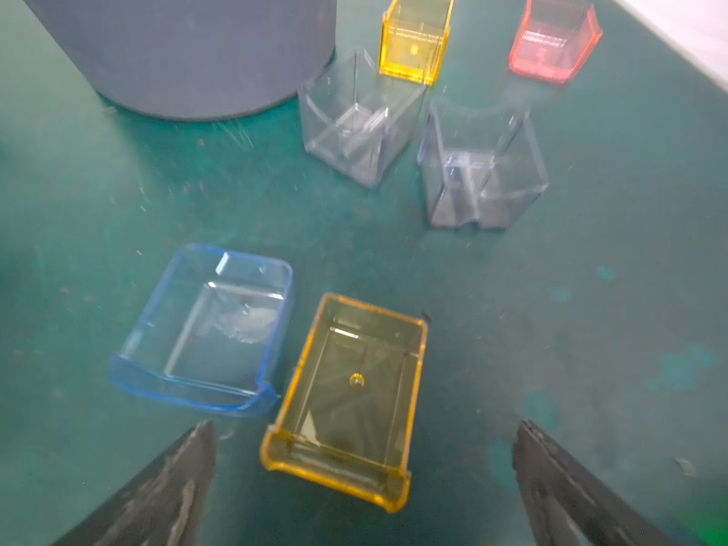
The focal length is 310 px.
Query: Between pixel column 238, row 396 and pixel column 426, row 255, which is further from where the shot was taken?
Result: pixel column 426, row 255
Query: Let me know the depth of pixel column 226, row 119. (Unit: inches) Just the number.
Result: 8.0
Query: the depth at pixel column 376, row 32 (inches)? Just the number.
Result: 10.4
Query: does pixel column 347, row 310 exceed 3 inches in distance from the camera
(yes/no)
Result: yes
